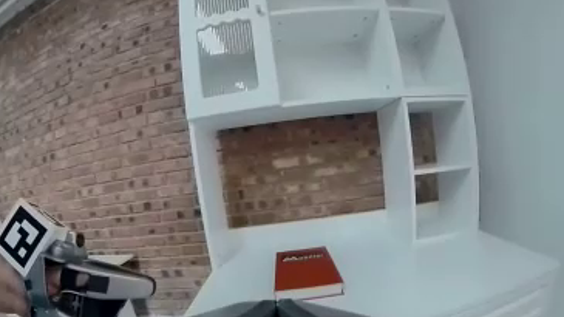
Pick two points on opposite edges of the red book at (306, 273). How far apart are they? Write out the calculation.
Actual size ≈ 17.4 cm
Edges: (275, 273), (339, 273)
Apparent size = 339 - 275 = 64 px
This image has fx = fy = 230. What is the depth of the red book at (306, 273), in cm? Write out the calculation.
Depth = focal length × actual size / apparent size = 230 × 17.4 / 64 = 62.5 cm
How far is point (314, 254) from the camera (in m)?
0.73
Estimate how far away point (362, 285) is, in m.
0.57
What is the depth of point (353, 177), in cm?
103.2
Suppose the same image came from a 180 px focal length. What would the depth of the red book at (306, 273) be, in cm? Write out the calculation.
Depth = focal length × actual size / apparent size = 180 × 17.4 / 64 = 48.9 cm
